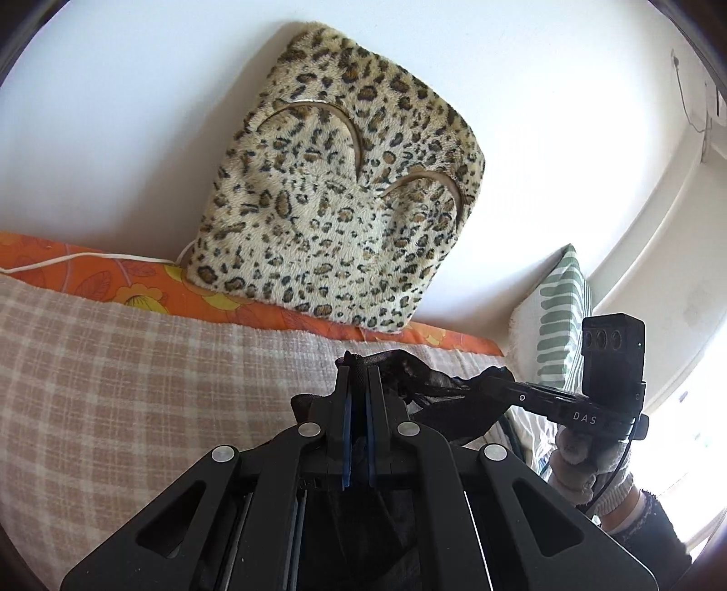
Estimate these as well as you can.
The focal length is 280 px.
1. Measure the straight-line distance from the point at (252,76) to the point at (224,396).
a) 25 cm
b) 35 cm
b) 35 cm
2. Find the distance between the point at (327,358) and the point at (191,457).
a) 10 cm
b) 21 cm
b) 21 cm
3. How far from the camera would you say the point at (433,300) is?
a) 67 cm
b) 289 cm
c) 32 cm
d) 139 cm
a) 67 cm
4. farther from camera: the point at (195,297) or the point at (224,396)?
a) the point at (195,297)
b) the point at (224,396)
a) the point at (195,297)
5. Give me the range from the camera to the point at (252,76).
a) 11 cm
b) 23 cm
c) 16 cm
b) 23 cm
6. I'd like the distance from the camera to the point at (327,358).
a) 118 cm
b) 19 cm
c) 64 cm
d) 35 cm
d) 35 cm
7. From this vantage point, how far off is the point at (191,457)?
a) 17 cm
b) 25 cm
a) 17 cm
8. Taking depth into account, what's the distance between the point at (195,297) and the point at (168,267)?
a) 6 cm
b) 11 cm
a) 6 cm
